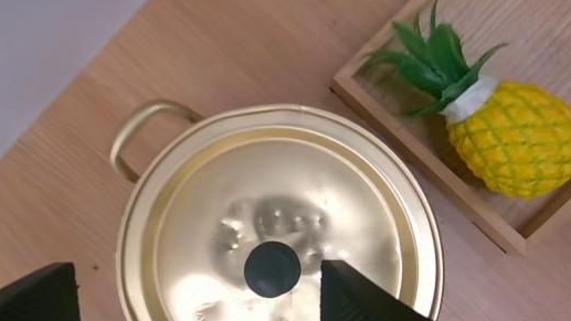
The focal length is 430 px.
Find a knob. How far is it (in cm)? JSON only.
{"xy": [272, 267], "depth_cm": 17.5}
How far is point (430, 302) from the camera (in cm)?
19.1
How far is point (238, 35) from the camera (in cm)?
27.1
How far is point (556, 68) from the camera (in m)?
0.247
